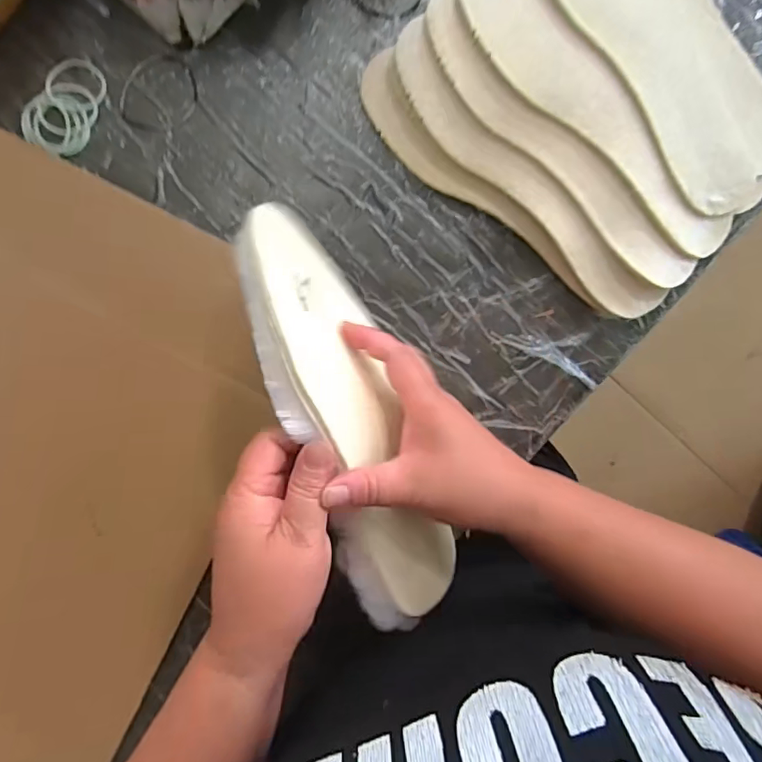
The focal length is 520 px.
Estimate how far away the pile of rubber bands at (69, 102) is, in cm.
41.3
